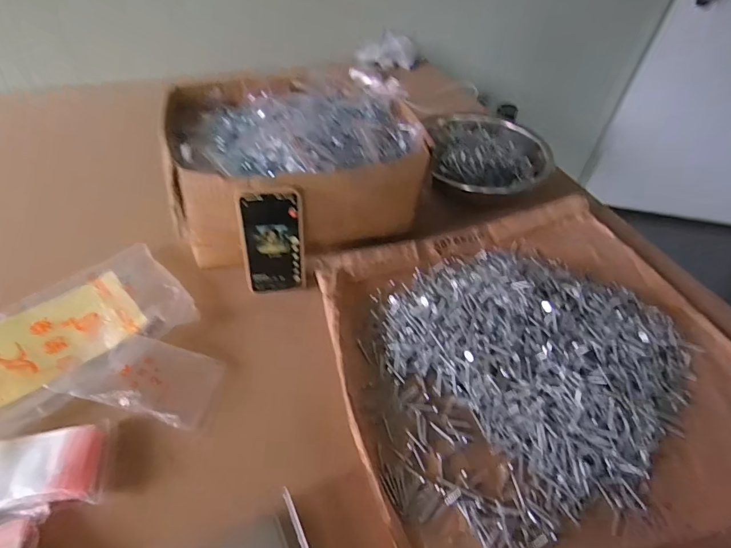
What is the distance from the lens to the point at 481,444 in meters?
0.47

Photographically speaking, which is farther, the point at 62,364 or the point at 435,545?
the point at 62,364

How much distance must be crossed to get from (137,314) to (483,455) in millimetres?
449

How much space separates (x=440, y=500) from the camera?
0.42 metres

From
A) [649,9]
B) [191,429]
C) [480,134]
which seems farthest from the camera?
[649,9]

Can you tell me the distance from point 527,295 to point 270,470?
0.36 metres

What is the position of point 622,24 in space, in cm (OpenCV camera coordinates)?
(90.2, -87.6, 149.2)

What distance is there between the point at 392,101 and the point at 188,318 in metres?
0.45

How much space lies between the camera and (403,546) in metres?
0.39

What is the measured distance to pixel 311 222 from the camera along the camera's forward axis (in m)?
0.57

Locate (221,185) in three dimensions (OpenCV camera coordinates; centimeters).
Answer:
(-17.3, -10.7, 51.2)

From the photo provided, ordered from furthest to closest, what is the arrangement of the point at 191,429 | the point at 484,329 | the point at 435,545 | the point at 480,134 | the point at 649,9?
the point at 649,9 → the point at 480,134 → the point at 484,329 → the point at 191,429 → the point at 435,545

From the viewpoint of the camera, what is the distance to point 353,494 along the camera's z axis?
0.42m

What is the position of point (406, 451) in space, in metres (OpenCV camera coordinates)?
(0.044, 0.190, 0.457)

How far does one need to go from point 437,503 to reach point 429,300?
0.24 metres

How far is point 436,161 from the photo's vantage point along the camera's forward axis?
2.512ft

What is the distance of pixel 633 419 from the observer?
1.518 feet

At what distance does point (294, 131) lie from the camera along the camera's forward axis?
1.956 ft

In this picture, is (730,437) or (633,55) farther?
(633,55)

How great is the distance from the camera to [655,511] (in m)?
0.42

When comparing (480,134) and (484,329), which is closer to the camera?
(484,329)

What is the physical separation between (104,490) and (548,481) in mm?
438

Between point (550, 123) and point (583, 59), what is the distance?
0.864 feet
